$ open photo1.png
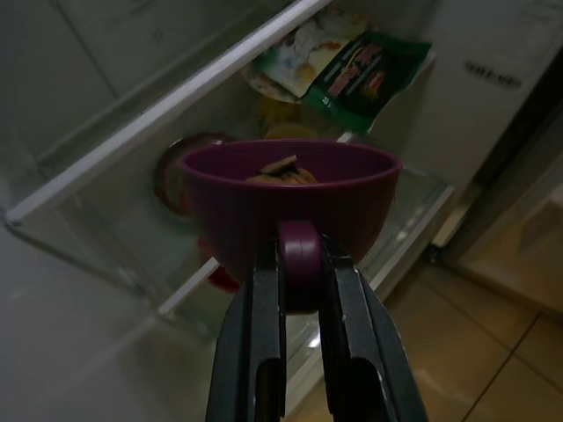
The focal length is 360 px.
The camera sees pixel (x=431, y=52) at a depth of 0.419 m.
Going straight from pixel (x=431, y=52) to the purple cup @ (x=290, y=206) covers 0.394 m.
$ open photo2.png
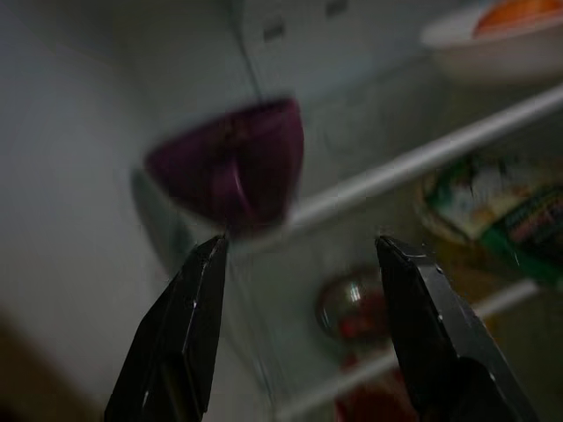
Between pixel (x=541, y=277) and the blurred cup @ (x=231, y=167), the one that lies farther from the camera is pixel (x=541, y=277).
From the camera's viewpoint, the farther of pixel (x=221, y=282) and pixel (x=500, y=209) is pixel (x=500, y=209).
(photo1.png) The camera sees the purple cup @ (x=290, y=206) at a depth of 0.115 m.
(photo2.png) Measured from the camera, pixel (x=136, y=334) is 0.072 m away.
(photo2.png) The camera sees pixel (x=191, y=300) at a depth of 0.078 m.
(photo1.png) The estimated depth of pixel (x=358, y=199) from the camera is 0.122 m.
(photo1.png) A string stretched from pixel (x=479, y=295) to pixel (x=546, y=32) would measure 0.627 m.
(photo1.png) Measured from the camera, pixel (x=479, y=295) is 0.819 m away.
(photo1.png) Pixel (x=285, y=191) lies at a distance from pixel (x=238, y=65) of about 0.128 m.
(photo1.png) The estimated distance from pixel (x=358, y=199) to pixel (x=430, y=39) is 0.411 m.
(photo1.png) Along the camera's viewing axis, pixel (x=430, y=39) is 0.441 m out.
